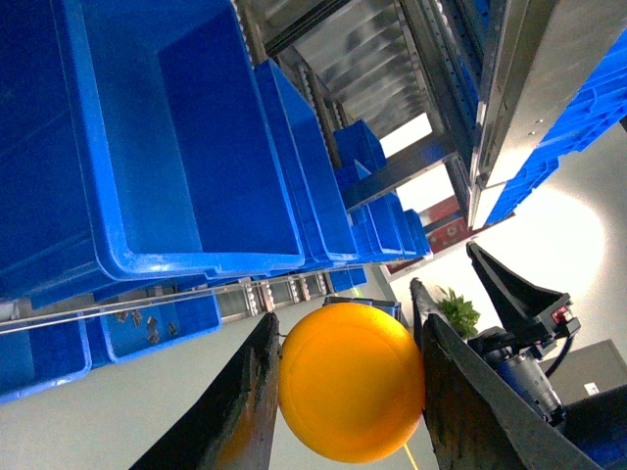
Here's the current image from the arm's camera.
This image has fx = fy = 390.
Question: Looking at this photo, what's the depth of point (579,404)? Answer in millimetres. Number only.
Answer: 317

Question: Please report the distance between the lens and point (370,308). Answer in millimetres. Number only.
Answer: 95

Question: What is the distance between point (579,404) and point (322,364), measured point to point? Answer in millimetres. Number only.
Answer: 331

Question: How far does the camera sit from point (340,178)? Answer in millimetres. Number only.
Answer: 1100

Question: Of point (322,364) and point (440,103), which has the smaller depth?
Answer: point (322,364)

Question: Which is farther away in this picture, point (304,385) or point (88,168)?
Answer: point (88,168)

